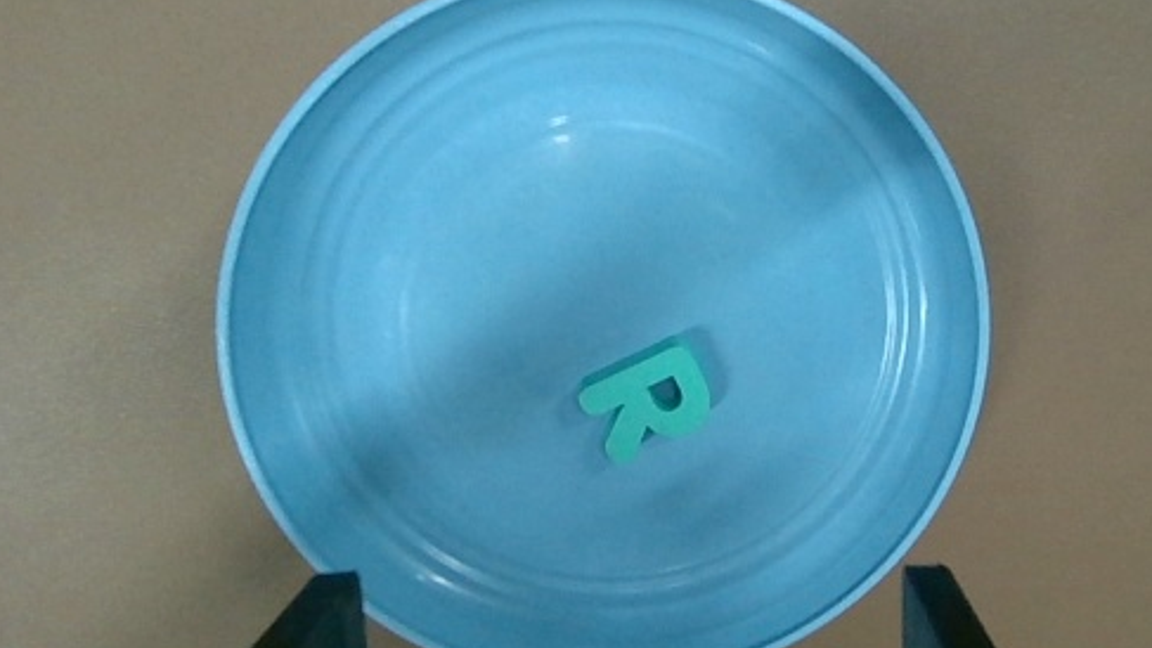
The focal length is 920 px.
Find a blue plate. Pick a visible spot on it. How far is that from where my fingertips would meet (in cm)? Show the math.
Where the fingertips would meet: at (635, 580), depth: about 16.4 cm
Blue plate: at (604, 320), depth: about 25.5 cm
Ahead = object depth - fingertip depth = 25.5 - 16.4 = 9.1 cm
Right of the fingertips: about -1.5 cm
Down from the fingertips: about -3.9 cm
Straight-line distance = sqrt(ahead^2 + right^2 + down^2) = sqrt(9.1^2 + (-1.5)^2 + (-3.9)^2) = 10.0 cm
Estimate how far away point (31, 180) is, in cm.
24.1
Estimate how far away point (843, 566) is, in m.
0.261
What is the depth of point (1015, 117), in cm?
25.4
